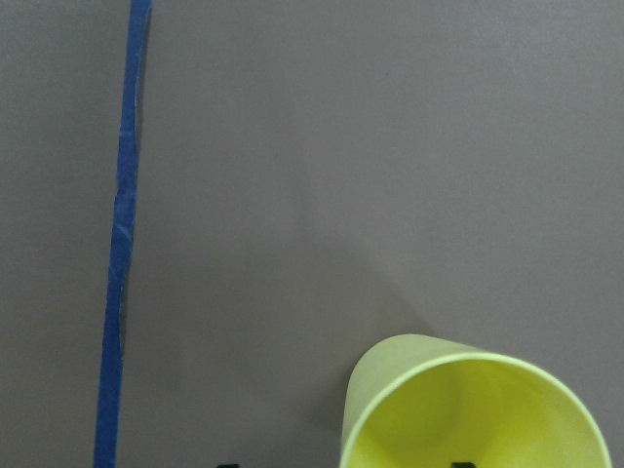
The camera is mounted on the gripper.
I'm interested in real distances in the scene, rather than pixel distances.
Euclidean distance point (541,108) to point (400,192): 7.6 cm
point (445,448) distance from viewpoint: 19.6 cm
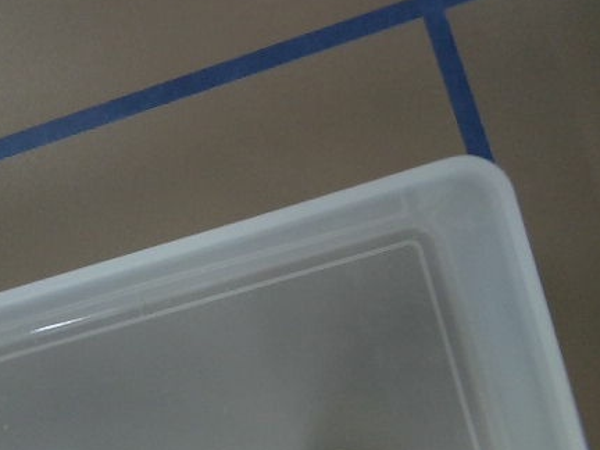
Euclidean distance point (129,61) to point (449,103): 16.3 cm
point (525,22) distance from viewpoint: 31.8 cm
